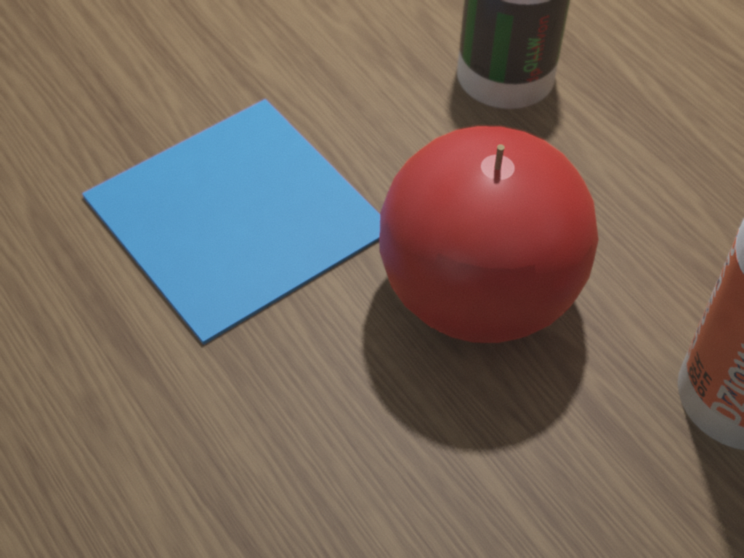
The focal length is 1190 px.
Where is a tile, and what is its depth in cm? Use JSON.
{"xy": [235, 219], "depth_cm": 49.3}
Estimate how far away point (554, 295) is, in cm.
42.0
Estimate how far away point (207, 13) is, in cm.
57.2
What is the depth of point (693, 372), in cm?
43.1
